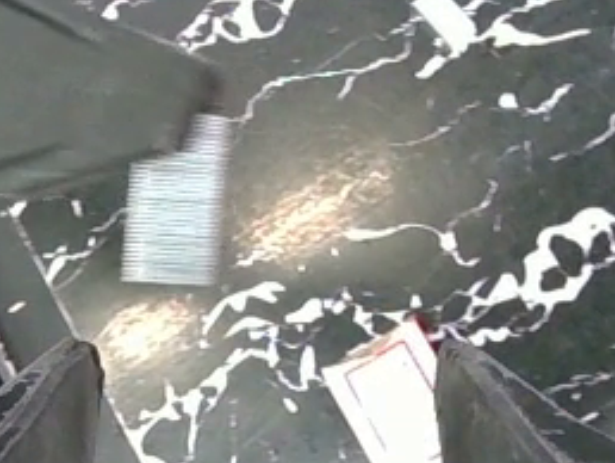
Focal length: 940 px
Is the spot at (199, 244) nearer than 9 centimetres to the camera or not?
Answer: No
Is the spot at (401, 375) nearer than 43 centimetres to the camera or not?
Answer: Yes
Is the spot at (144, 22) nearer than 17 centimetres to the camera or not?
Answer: No
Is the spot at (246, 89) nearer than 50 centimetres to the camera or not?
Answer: Yes
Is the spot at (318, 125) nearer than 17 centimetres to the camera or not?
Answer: No
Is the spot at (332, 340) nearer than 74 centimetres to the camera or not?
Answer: Yes
